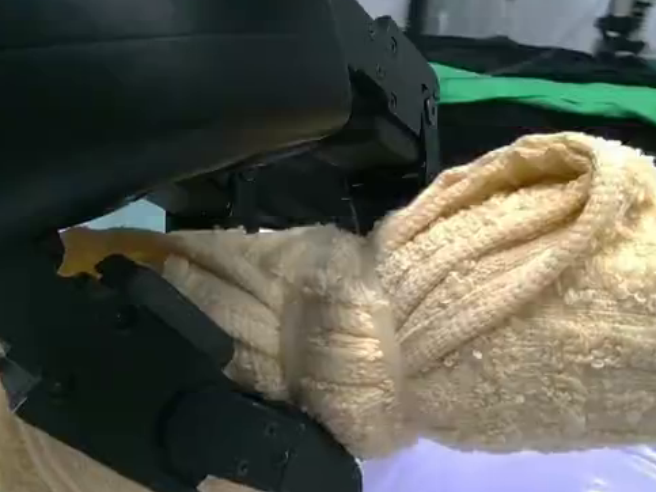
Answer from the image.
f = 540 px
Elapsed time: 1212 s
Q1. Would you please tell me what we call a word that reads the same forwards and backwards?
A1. A word that reads the same forwards and backwards is called a palindrome.

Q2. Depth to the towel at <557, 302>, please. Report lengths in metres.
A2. 0.100

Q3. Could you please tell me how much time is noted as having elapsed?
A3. The elapsed time is noted as 1212 s.

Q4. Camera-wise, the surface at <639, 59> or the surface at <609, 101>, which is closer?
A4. surface at <609, 101>

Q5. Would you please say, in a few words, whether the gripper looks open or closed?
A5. Partly open, around some fabric

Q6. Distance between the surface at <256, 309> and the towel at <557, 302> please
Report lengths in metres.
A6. 0.060

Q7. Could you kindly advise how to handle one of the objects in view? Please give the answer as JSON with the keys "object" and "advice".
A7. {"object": "cream-coloured towel", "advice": "Grip it firmly but move slowly, so the loops of the fabric don't snag on the jaws."}

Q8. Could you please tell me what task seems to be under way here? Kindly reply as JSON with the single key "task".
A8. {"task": "handling a piece of cloth with the gripper"}

